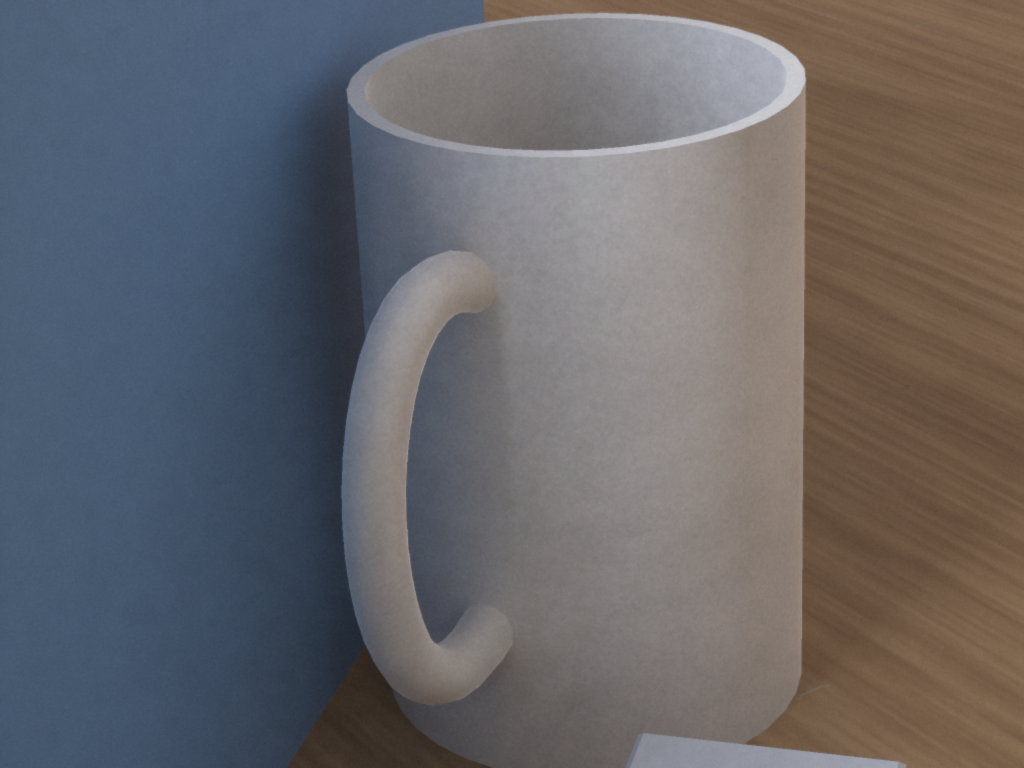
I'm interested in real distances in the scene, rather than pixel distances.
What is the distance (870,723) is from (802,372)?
0.214ft

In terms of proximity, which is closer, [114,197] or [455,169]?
[114,197]

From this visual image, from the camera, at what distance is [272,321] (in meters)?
0.412

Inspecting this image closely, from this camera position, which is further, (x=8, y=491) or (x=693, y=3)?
(x=693, y=3)

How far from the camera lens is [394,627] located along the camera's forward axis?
385 millimetres

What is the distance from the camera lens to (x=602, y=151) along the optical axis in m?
0.381

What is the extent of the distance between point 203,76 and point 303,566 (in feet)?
0.328

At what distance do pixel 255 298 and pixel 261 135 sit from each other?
0.087 ft

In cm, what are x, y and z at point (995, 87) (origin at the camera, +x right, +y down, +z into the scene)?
(14.9, -9.1, 75.8)

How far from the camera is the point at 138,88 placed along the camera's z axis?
35.4 centimetres

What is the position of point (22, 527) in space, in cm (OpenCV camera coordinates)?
(-6.6, 1.9, 32.9)

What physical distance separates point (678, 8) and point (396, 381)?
1.645ft

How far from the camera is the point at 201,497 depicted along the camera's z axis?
1.274 ft

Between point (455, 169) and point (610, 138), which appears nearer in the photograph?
point (455, 169)

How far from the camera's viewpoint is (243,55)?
39.1cm

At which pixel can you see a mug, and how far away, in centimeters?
(579, 384), 39.6 centimeters

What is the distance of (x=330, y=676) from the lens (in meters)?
0.454

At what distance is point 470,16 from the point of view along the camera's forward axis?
506 millimetres
